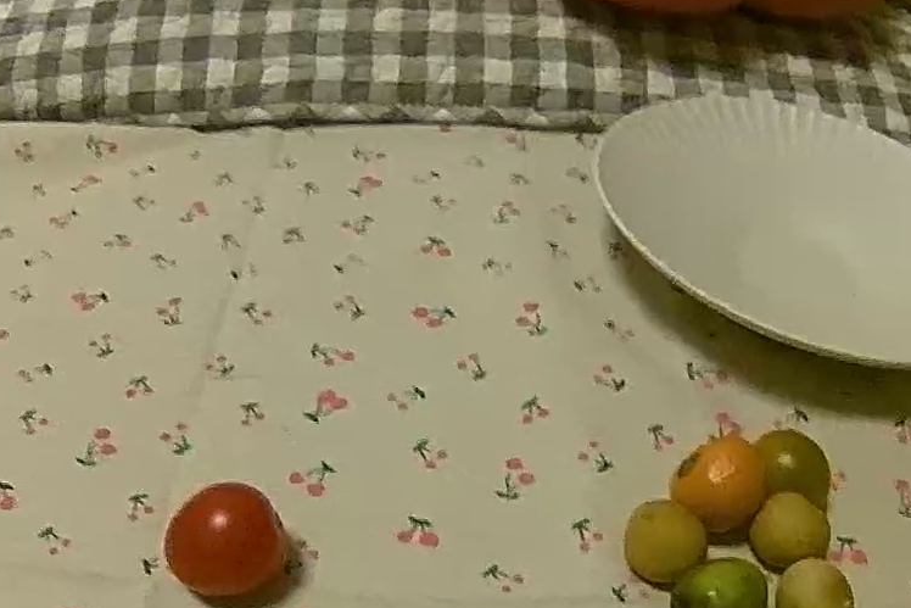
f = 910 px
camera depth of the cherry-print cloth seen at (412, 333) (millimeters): 375
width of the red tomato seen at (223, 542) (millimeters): 38
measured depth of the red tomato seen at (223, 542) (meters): 0.269
